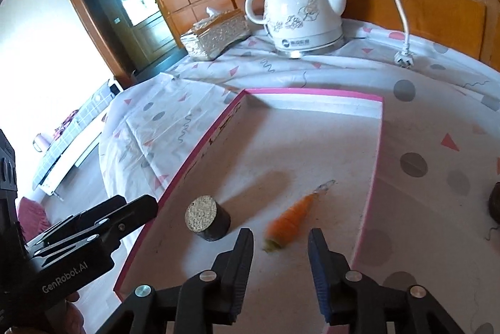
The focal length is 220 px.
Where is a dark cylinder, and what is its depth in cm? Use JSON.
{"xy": [208, 218], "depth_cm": 17.3}
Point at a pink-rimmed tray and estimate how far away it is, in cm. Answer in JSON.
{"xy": [306, 92], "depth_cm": 24.7}
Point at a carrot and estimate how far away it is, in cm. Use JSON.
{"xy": [290, 221], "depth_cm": 17.2}
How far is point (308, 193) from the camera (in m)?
0.193
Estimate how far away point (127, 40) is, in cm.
246.4
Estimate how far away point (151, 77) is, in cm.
61.7
